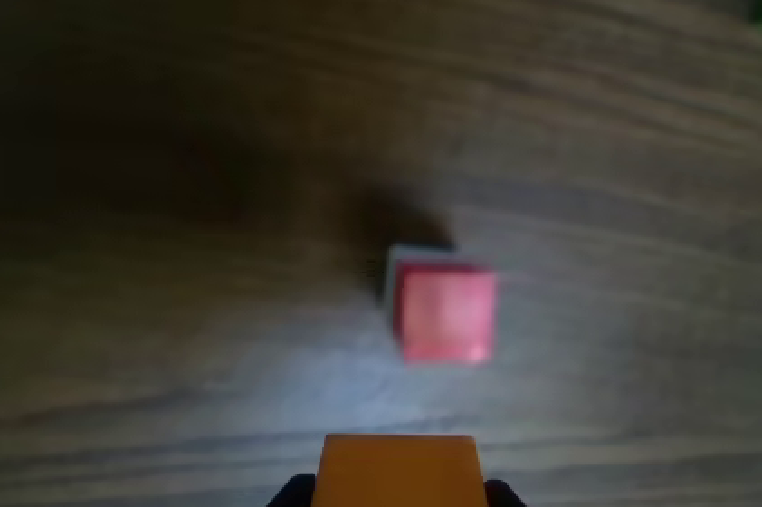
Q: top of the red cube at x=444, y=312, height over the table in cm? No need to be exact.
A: It reaches 6 centimetres.
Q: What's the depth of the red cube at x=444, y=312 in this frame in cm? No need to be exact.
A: That's 16 centimetres.
